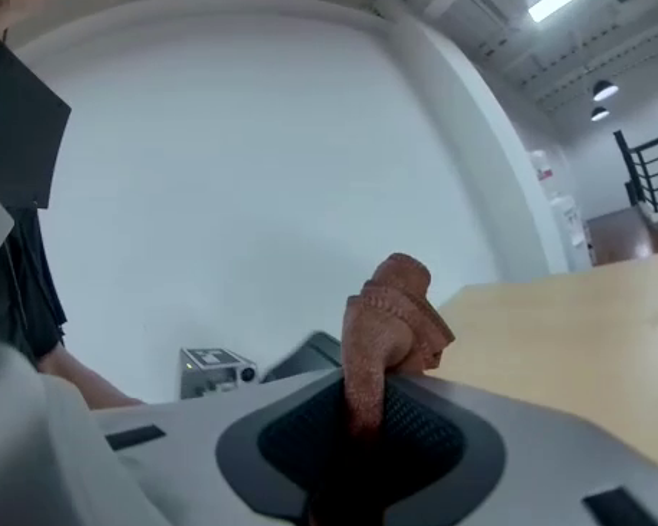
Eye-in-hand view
Input: Which object has the greater depth, the cloth located at column 392, row 316 or the spot at column 538, row 260?
A: the spot at column 538, row 260 B: the cloth located at column 392, row 316
Output: A
Input: Is the spot at column 539, row 158 nearer to the camera than the spot at column 368, row 421, or the other way round?
A: the spot at column 368, row 421 B: the spot at column 539, row 158
Output: A
Input: Distance of the spot at column 368, row 316 from the lens?
A: 3.8 inches B: 6.8 inches C: 2.1 inches
Output: A
Input: Does the camera see the spot at column 331, row 163 from a shorter distance than the spot at column 536, row 289?
A: Yes B: No
Output: B
Input: Looking at this photo, what's the depth of the spot at column 456, row 144?
A: 125.7 inches B: 42.6 inches C: 73.1 inches
Output: B
Input: Please compute the straight-line distance between the spot at column 539, row 158 and the cloth located at column 392, row 316.
A: 52.5 inches B: 83.2 inches
Output: B
Input: Measure the straight-line distance from the spot at column 368, row 421 to the spot at column 536, row 289.
A: 17.9 inches B: 28.7 inches
Output: B
